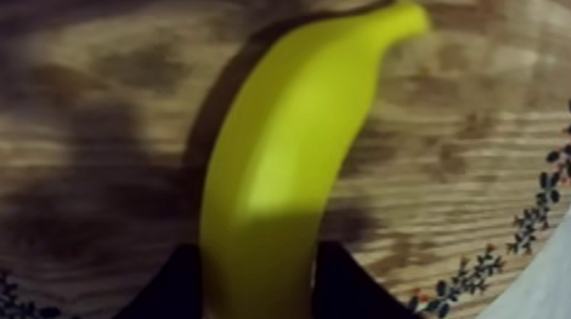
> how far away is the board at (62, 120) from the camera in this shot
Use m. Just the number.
0.136
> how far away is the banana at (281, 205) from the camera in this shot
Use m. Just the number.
0.121
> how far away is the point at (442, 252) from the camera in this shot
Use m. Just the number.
0.186
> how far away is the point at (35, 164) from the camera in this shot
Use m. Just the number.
0.137
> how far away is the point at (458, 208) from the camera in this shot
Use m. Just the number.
0.184
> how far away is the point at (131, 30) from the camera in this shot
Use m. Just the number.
0.132
